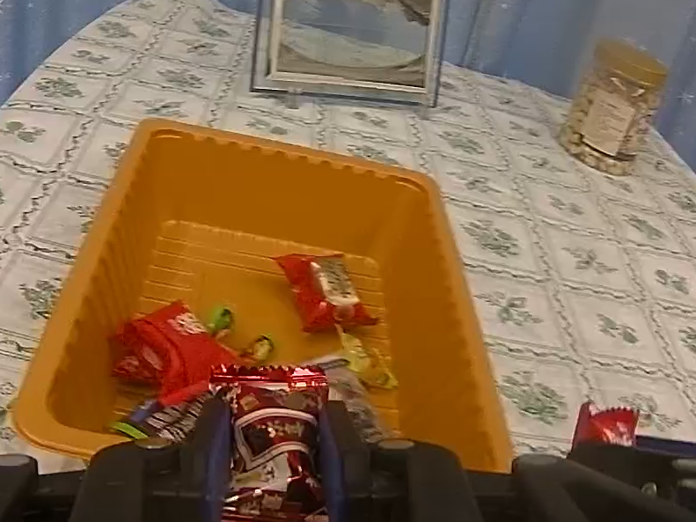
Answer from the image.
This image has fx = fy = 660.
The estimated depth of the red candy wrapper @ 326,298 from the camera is 39.4cm.
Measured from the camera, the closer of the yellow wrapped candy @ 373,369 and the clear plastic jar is the yellow wrapped candy.
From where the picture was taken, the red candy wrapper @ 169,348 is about 31.0cm away.
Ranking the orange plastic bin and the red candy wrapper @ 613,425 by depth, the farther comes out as the orange plastic bin.
